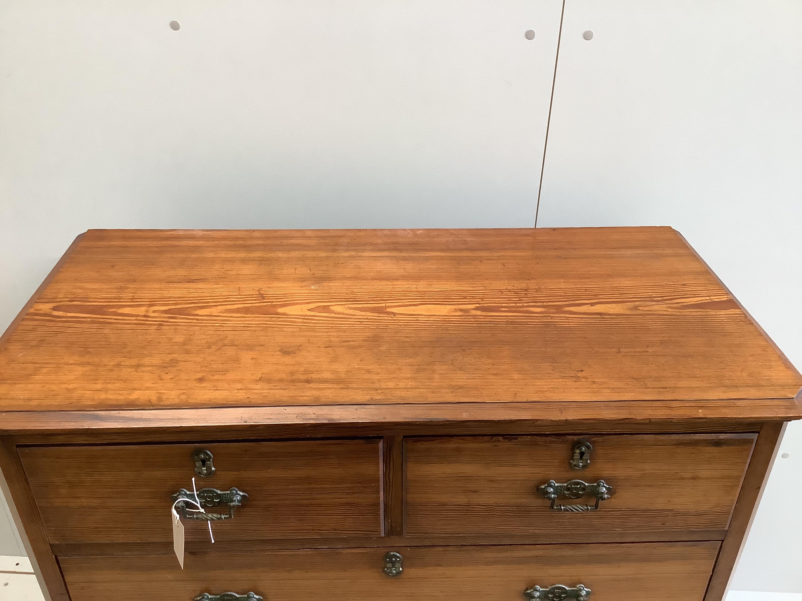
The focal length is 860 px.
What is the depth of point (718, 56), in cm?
139.0
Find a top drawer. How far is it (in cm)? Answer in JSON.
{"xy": [246, 468], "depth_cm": 109.5}
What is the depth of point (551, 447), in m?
1.098
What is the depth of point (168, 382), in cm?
108.0
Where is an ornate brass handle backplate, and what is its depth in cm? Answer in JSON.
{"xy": [208, 503], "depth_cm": 111.6}
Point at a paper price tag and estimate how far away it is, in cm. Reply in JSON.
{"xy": [178, 537], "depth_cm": 112.0}
